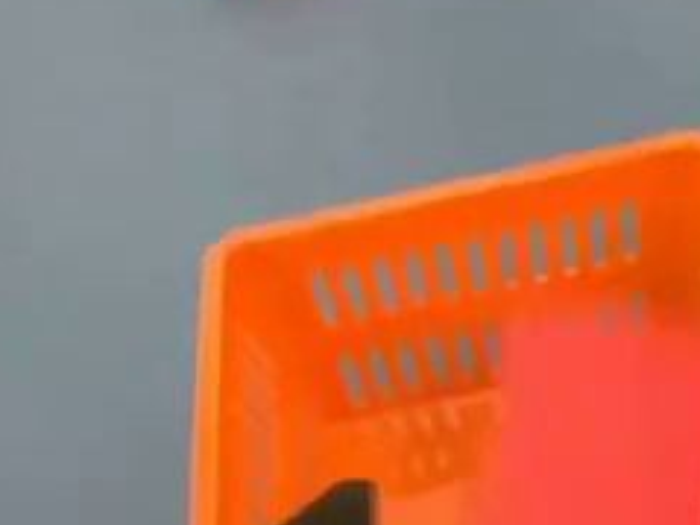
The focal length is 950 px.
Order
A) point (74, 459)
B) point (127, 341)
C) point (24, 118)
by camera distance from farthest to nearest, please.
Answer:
point (24, 118), point (127, 341), point (74, 459)

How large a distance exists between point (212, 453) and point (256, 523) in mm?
18

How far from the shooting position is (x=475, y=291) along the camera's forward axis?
215 mm

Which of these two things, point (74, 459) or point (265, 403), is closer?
point (265, 403)

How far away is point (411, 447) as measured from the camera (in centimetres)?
22.4

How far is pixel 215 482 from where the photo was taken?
16.3cm

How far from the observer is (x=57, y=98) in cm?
38.8

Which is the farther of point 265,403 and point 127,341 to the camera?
point 127,341

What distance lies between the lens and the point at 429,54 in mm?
345

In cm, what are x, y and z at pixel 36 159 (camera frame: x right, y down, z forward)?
(-11.2, -3.6, 36.2)

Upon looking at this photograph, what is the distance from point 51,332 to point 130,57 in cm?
14.7

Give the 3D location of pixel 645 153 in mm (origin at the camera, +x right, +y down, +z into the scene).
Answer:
(63, -23, 196)

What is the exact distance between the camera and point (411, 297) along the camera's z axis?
8.47 inches

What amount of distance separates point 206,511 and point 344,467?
0.232 ft

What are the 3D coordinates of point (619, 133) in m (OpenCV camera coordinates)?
(0.084, -0.040, 0.288)

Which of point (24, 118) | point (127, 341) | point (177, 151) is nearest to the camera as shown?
point (127, 341)

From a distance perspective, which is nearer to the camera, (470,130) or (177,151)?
(470,130)

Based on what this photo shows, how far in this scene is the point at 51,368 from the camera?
0.282m

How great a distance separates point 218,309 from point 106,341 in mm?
103

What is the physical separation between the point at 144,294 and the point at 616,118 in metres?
0.155

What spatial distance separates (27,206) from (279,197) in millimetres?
94

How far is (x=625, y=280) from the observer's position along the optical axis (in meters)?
0.212

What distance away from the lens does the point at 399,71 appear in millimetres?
342
